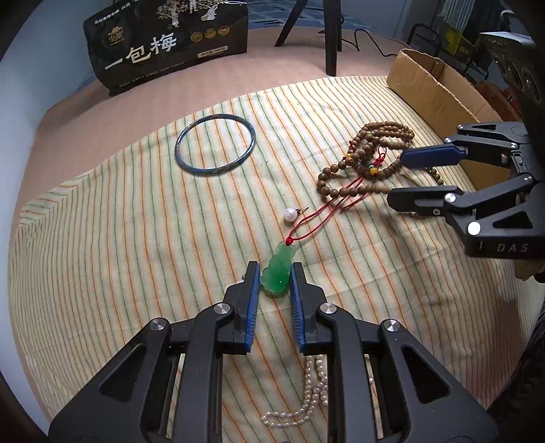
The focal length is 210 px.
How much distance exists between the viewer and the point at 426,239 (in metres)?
0.134

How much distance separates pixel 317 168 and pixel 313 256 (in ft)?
0.226

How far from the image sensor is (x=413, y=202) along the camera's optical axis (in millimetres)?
118

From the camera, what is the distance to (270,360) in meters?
0.102

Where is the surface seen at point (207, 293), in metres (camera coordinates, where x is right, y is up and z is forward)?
(-0.040, -0.048, 0.117)

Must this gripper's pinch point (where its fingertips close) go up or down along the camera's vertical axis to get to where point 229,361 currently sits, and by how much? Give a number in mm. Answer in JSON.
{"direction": "down", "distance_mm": 52}

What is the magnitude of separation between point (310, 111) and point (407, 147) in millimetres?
105

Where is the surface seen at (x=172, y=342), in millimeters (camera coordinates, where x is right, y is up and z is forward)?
(-38, -49, 62)

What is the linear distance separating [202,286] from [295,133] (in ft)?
0.461

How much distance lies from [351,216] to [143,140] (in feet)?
0.629

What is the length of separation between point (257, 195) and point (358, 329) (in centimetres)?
10.7

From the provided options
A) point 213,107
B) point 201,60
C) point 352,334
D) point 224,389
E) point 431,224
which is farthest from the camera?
point 201,60

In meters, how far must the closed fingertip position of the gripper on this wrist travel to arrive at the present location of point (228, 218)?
0.044

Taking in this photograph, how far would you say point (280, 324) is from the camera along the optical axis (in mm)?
112

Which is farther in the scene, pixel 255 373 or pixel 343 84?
pixel 343 84

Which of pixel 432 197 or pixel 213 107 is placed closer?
pixel 432 197

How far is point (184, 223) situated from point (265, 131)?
101mm

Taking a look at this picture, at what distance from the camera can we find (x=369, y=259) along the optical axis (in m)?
0.128

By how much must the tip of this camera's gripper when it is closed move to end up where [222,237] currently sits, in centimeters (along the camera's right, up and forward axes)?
(-3.2, 2.1, 0.1)

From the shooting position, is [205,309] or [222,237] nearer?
[205,309]

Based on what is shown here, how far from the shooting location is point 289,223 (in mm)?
138

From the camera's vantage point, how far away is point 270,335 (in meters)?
0.109

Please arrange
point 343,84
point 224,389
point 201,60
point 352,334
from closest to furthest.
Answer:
point 352,334 < point 224,389 < point 343,84 < point 201,60

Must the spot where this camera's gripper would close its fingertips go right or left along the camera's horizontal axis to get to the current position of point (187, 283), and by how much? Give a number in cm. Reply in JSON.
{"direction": "left", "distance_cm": 5.3}

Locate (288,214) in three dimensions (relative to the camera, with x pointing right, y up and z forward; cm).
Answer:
(1.0, 0.0, 13.6)

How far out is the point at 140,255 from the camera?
0.122 metres

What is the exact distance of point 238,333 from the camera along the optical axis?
0.070 meters
